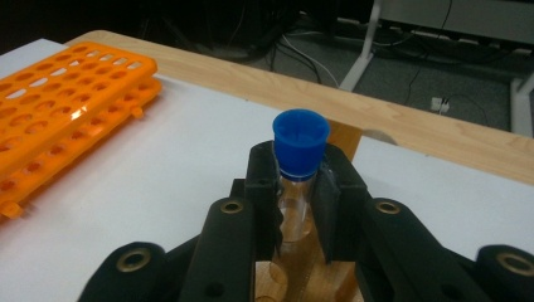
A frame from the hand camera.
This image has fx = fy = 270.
<question>How wide is the blue cap located at 301,128 from the gripper's point of view? Give it in centimeters. Answer in a sentence.</question>
<answer>A gripper closing on the blue cap located at 301,128 needs an opening of about 1.3 centimeters.</answer>
